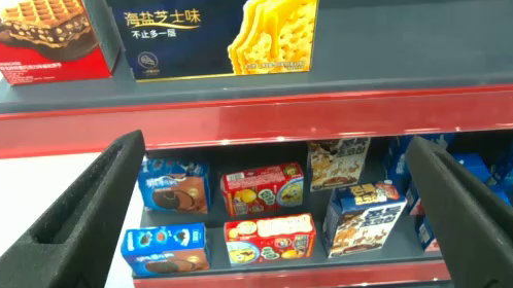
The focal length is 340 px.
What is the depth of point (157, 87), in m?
0.30
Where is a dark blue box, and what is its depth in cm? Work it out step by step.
Location: (217, 27)
Edge pixels: (118, 27), (314, 27)
Size in pixels = 314 - 118 = 196 px
Physical size ≈ 15.6 cm
Distance = focal length * physical size / size in pixels = 340 * 15.6 / 196 = 27.1 cm
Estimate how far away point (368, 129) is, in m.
0.31
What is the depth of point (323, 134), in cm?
31.1
